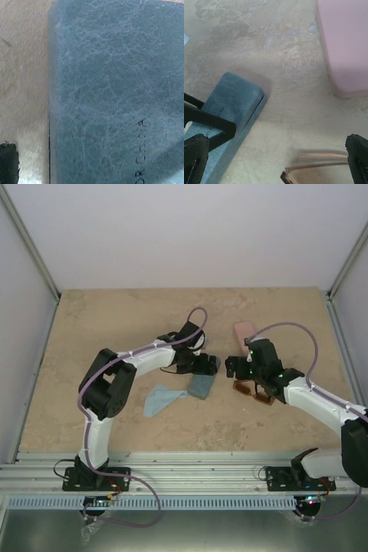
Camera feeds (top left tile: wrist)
Q1. Range to the blue case located at (123, 102)?
Options: 24 mm | 81 mm | 149 mm | 44 mm
A1. 81 mm

Q2. how to center the jaws on the blue case located at (123, 102)? left or right, up or down, how much
Options: right 3 mm, down 28 mm | right 3 mm, up 28 mm
A2. right 3 mm, up 28 mm

